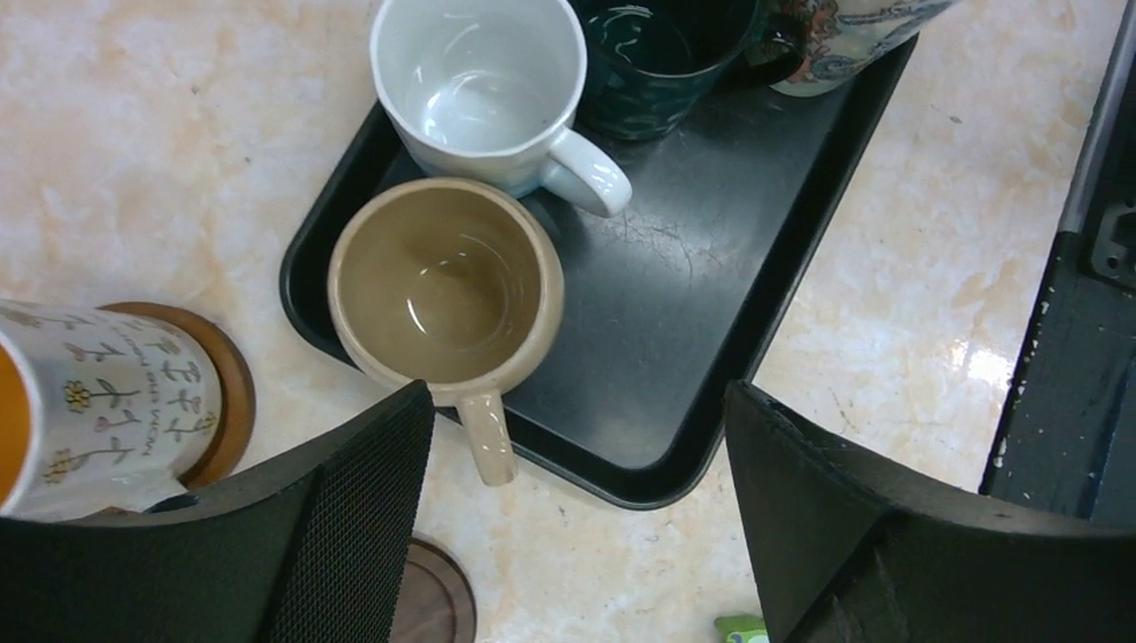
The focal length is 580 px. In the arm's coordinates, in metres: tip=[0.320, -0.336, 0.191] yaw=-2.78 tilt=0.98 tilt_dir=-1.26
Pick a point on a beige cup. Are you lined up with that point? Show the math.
Beige cup: at (448, 284)
Going straight down, the gripper lands at: (557, 391)
Offset right in the image ≈ -0.059 m
Offset up in the image ≈ 0.056 m
Image right, in the arm's axes = (cos(yaw), sin(yaw)) = (cos(-2.78), sin(-2.78)) = (-0.935, -0.354)
Image up, in the arm's axes = (-sin(yaw), cos(yaw)) = (0.354, -0.935)
Move = offset right · image right + offset up · image up = -0.059 · (-0.935, -0.354) + 0.056 · (0.354, -0.935) = (0.075, -0.031) m
New position = tip + move = (0.320, -0.336) + (0.075, -0.031) = (0.395, -0.367) m
Distance to move = √(0.075² + (-0.031)²) = 0.081 m
Lined up (within 0.02 m)? 0.081 ≥ 0.02, so no
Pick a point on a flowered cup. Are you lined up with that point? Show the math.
Flowered cup: at (107, 401)
Going straight down, the gripper lands at: (557, 391)
Offset right in the image ≈ -0.163 m
Offset up in the image ≈ -0.002 m
Image right, in the arm's axes = (cos(yaw), sin(yaw)) = (cos(-2.78), sin(-2.78)) = (-0.935, -0.354)
Image up, in the arm's axes = (-sin(yaw), cos(yaw)) = (0.354, -0.935)
Move = offset right · image right + offset up · image up = -0.163 · (-0.935, -0.354) + (-0.002) · (0.354, -0.935) = (0.152, 0.060) m
New position = tip + move = (0.320, -0.336) + (0.152, 0.060) = (0.472, -0.276) m
Distance to move = √(0.152² + 0.060²) = 0.163 m
Lined up (within 0.02 m)? 0.163 ≥ 0.02, so no
